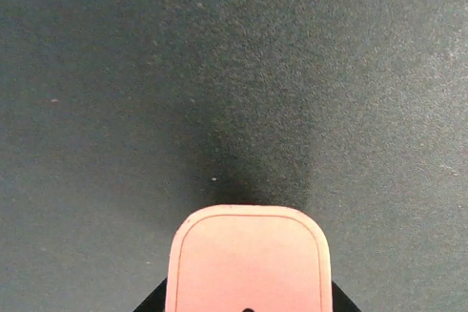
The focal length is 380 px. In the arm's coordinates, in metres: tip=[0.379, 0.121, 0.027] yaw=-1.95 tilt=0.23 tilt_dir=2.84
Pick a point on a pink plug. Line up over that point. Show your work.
Pink plug: at (248, 255)
Spot straight below the gripper: (248, 229)
Error right in the picture ~ 0.000 m
Error up in the picture ~ 0.026 m (measured parallel to the ground, though from here the point appears below the landing spot)
Picture right, in the arm's axes = (cos(yaw), sin(yaw)) = (cos(-1.95), sin(-1.95)) = (-0.370, -0.929)
Picture up, in the arm's axes = (-sin(yaw), cos(yaw)) = (0.929, -0.370)
Move = error right * picture right + error up * picture up = 0.000 * (-0.370, -0.929) + 0.026 * (0.929, -0.370) = (0.024, -0.010) m
Target = tip + move = (0.379, 0.121) + (0.024, -0.010) = (0.403, 0.111) m
Distance to move = sqrt(0.024**2 + (-0.010)**2) = 0.026 m
Lined up already (within 0.02 m)? 0.026 >= 0.02, so no
